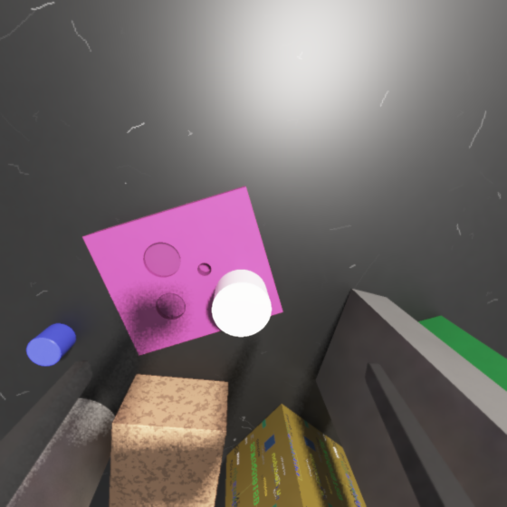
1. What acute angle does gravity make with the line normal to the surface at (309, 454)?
90°
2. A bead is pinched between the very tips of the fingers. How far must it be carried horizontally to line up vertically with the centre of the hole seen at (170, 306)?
0.052 m
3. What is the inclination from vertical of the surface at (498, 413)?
0°
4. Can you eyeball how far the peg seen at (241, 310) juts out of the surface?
0.026 m
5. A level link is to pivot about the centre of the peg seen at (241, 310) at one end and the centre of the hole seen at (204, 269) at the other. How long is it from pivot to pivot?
0.033 m
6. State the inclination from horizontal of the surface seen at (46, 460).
89°
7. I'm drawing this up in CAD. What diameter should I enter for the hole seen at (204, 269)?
0.010 m
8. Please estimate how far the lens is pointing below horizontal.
74°
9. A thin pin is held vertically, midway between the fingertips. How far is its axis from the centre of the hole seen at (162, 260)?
0.049 m
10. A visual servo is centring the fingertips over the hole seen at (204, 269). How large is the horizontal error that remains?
0.019 m
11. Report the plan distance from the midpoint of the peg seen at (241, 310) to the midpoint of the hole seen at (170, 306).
0.053 m
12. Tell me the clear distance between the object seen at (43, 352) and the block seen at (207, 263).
0.053 m
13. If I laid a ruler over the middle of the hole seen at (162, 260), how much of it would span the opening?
0.026 m
